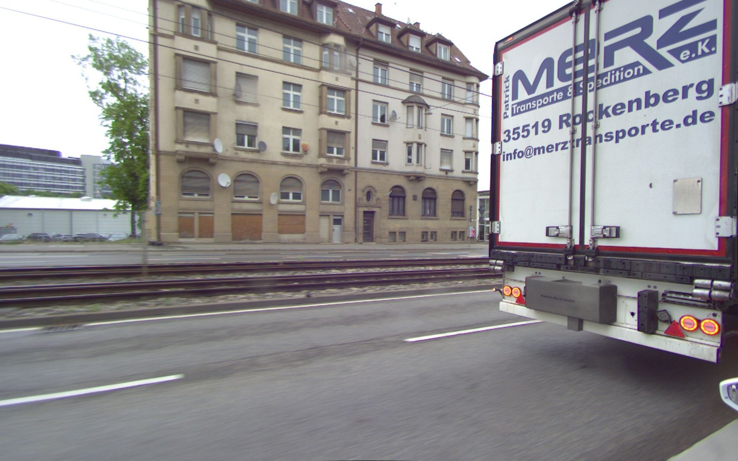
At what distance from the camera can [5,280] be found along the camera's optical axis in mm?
8374

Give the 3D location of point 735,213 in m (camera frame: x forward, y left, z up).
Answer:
(3.11, -2.99, 0.16)

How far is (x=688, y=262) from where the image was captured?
2.74 metres

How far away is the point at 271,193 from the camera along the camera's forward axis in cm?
2727

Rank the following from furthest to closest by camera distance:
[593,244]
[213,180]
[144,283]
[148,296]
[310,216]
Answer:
[310,216] → [213,180] → [144,283] → [148,296] → [593,244]

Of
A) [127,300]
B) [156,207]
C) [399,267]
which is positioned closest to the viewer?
[127,300]

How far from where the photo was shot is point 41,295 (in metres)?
6.74

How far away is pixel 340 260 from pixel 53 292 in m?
9.21

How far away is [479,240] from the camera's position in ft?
14.2

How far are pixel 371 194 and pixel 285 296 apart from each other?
982 inches

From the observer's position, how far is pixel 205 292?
803cm

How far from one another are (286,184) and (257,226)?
379cm

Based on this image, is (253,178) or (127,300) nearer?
(127,300)

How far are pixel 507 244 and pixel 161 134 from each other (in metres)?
25.7

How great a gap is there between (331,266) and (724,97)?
11.2 metres

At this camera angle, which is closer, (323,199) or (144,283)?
(144,283)

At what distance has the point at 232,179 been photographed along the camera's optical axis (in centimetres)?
2662

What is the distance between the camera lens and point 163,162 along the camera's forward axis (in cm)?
2420

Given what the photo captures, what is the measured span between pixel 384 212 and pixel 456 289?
2341 cm

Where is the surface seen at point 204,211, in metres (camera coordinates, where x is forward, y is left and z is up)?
(25.75, 11.40, 1.41)

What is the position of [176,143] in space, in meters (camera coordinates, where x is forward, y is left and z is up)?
(23.88, 12.32, 5.47)

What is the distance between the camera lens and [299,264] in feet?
42.2

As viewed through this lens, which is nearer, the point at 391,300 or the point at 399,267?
the point at 391,300
